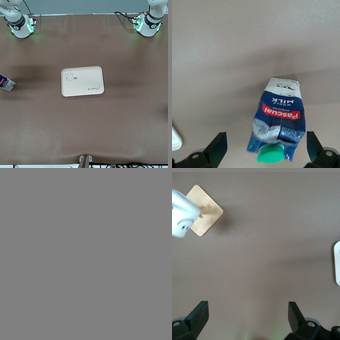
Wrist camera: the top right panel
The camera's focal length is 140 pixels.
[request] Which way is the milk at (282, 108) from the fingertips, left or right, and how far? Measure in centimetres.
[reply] 2.1 cm to the right
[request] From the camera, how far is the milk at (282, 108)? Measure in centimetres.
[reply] approx. 20.1 cm
